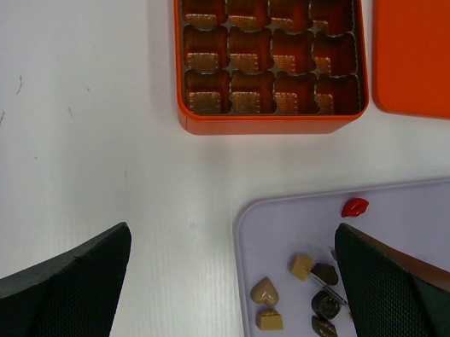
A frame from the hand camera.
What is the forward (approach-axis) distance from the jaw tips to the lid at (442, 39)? about 32.3 cm
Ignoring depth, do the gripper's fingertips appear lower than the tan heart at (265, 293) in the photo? no
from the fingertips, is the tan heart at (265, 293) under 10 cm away no
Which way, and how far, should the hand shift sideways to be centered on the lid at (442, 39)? right 25.6 cm
